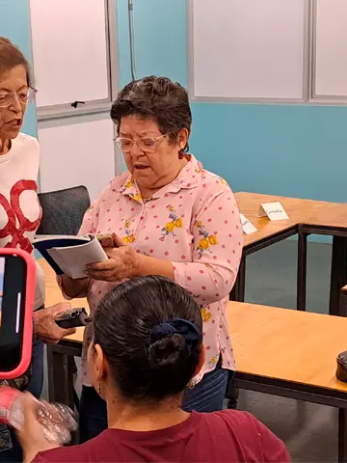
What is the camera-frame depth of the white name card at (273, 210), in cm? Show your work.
Opposite edges: (261, 204), (289, 218)
Real span across the view ≈ 17.5 cm
Span in pixels = √((289 - 261)² + (218 - 204)²) = 31 px
Focal length ≈ 800 px
Depth = focal length · real span / span in pixels = 800 · 17.5 / 31 = 451.6 cm
